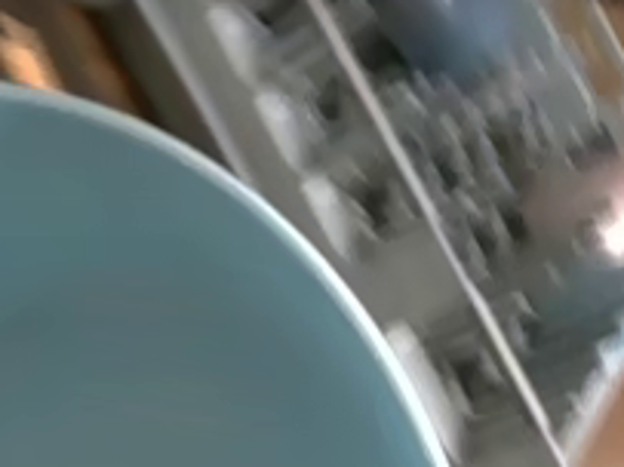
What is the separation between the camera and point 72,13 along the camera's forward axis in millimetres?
440

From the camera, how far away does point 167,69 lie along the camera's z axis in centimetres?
42.8

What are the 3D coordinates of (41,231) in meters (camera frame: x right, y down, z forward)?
(-0.033, 0.000, 0.132)

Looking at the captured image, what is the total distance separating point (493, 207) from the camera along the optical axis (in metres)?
0.656

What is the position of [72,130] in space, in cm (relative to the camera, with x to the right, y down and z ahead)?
(-2.6, -1.2, 11.8)

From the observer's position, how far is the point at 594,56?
814 millimetres

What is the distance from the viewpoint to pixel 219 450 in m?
0.136

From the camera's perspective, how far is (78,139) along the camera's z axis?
0.391ft

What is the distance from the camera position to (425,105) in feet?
2.039

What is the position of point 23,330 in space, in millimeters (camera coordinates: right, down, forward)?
(-38, 13, 142)

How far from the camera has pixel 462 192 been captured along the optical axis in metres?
0.637

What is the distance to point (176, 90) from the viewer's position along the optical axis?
42.9 cm
